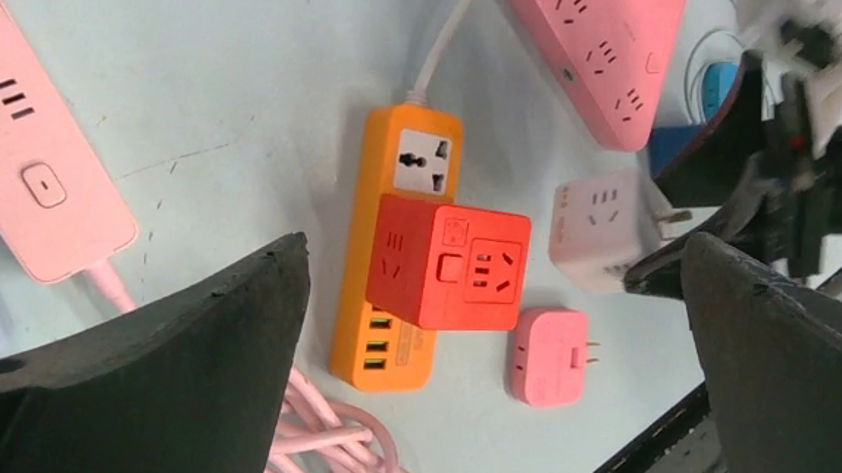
Scanning this photo from bottom to top, which do you reach first, the pink triangular socket block at <603, 16> or the orange power strip?
the orange power strip
In a camera frame with z pointing forward, is the z-offset from the pink triangular socket block at <603, 16> to the red cube adapter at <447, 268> positive or negative?
negative
With +z pointing forward from the camera, does the red cube adapter have the greater z coordinate compared with the pink triangular socket block at <603, 16>?
no
Scanning the photo from its left edge to its right, does the centre come after or before the pink triangular socket block at <603, 16>?
before
In the camera view, does sliding the orange power strip toward the pink triangular socket block at <603, 16> mean moving it right or left?
right
